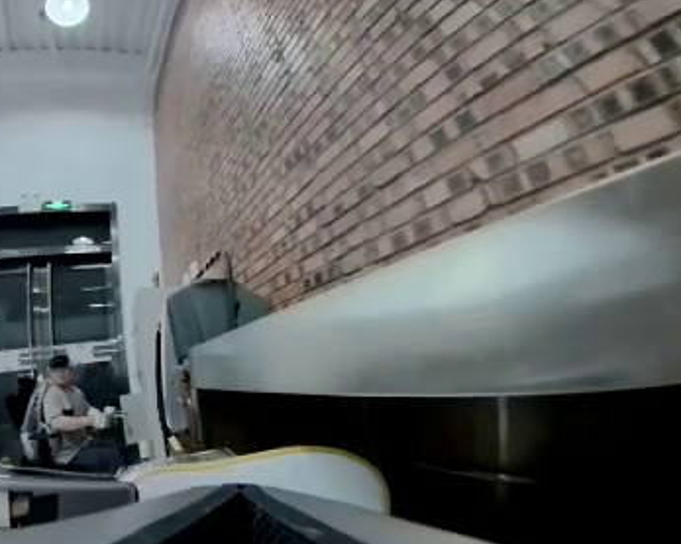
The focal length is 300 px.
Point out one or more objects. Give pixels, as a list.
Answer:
- slipper (301,470)

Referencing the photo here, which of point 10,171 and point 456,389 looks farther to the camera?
point 10,171

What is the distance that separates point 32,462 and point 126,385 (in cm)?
151.0

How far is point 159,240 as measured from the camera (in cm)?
324.5

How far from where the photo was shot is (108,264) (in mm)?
2943

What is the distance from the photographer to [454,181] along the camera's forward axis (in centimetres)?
70.3

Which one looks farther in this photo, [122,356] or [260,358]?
[122,356]

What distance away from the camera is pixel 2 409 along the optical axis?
1537 millimetres

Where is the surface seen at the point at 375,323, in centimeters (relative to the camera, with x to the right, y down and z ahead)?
(2.4, 3.3, 19.7)

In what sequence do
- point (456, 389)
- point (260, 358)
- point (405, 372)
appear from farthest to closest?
1. point (260, 358)
2. point (405, 372)
3. point (456, 389)

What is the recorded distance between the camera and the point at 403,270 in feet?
0.608

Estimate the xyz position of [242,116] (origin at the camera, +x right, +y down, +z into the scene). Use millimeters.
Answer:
(-474, -851, 1492)

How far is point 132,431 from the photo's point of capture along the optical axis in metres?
1.847

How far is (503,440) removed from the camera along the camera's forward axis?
49.3 centimetres

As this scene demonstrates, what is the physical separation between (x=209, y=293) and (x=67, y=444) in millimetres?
1818

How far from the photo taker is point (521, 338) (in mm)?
134

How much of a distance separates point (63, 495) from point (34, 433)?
239.8cm

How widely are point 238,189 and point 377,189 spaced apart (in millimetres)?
936
